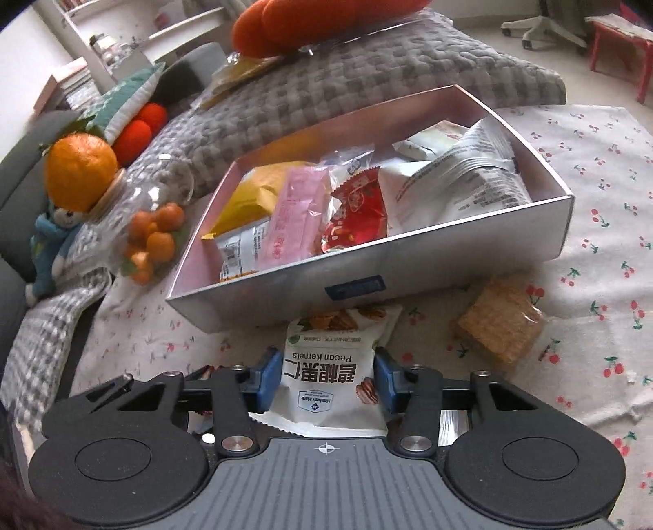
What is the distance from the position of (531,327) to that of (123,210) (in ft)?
1.300

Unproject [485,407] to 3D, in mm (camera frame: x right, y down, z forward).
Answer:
(41, 33, 66)

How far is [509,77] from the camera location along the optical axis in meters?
0.230

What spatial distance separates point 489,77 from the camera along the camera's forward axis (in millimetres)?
237

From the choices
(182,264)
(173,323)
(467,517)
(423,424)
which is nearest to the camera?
(467,517)

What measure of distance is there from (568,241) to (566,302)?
47 millimetres

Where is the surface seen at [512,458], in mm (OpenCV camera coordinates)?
(37, 36, 45)

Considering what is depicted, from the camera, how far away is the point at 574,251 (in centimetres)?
14.9

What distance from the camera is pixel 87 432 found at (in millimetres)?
47

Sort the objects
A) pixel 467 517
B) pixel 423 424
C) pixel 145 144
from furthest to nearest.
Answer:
1. pixel 145 144
2. pixel 423 424
3. pixel 467 517

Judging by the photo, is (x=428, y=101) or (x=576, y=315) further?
(x=428, y=101)

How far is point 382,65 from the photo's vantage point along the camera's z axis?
0.275 meters

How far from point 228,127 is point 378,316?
325 millimetres

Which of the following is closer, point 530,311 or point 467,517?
point 467,517

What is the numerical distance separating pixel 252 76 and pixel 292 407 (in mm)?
518

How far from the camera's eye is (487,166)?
136 millimetres

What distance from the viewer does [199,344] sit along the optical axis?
24.6cm

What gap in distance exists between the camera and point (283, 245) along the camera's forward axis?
178 mm

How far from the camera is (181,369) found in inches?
9.50

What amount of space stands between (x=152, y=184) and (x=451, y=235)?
35.7cm

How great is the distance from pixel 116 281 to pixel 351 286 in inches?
16.47

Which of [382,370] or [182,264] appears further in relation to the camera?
[182,264]

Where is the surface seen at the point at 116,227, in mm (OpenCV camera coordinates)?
(-254, -64, 297)
